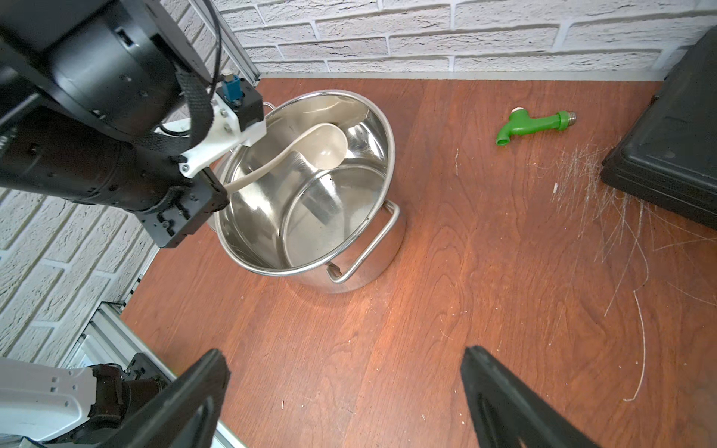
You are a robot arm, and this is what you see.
[request] How far does the spot at pixel (497, 318) lie from the point of view of this shot (centimetres)? Number only.
[reply] 33.9
[request] Length of the straight line joining the spot at pixel (258, 19) and the spot at pixel (497, 318) (centimetres)? Number only.
[reply] 80.5
[request] At what distance from the camera does the spot at pixel (258, 19) appear (centimetres)? Number only.
[reply] 64.9
[request] The spot at pixel (505, 167) or the spot at pixel (568, 347), farther from camera?
[reply] spot at pixel (505, 167)
[request] what depth is the spot at pixel (407, 56) at
In centimetres, please. Number only.
[reply] 56.0
